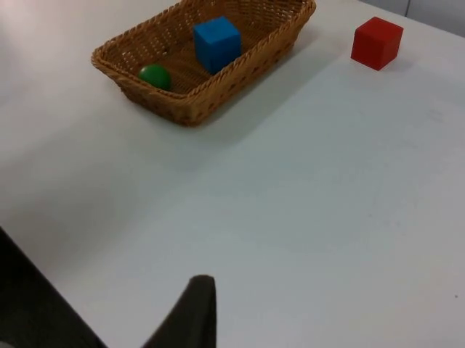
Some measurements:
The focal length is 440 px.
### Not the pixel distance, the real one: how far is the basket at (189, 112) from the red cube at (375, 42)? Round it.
0.29 m

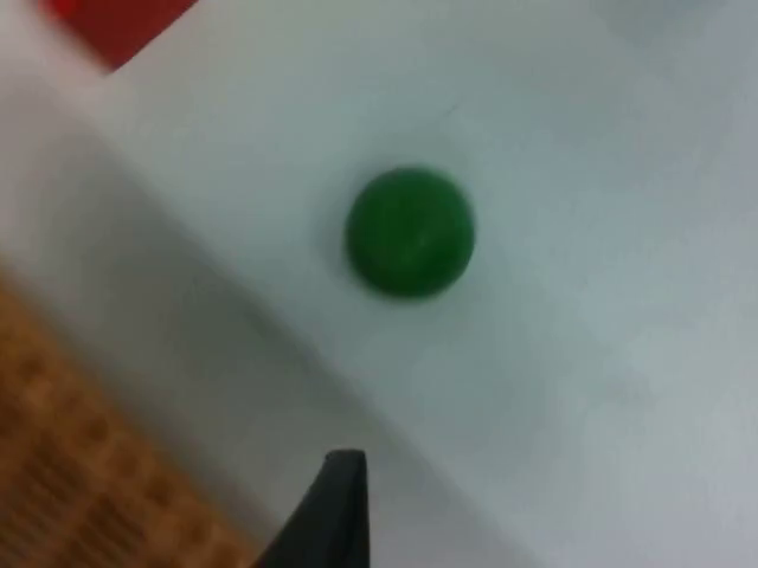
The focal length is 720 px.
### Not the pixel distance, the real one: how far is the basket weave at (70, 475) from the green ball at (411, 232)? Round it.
0.14 m

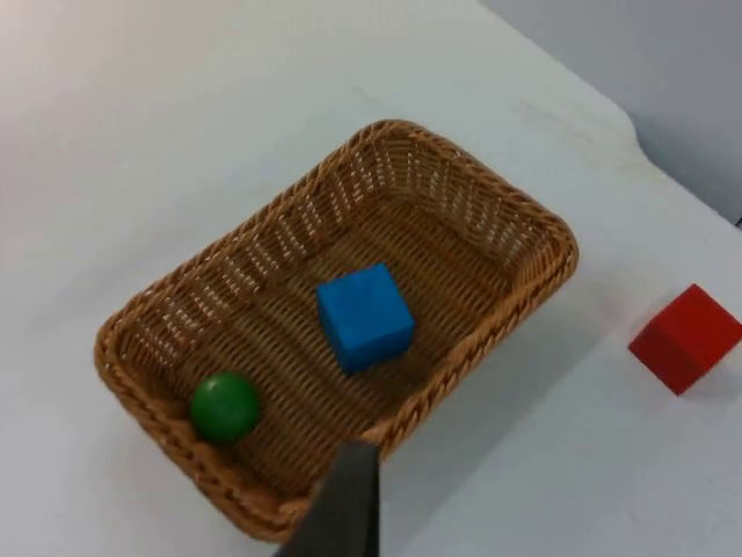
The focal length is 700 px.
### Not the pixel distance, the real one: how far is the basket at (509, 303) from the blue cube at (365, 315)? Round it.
0.10 m

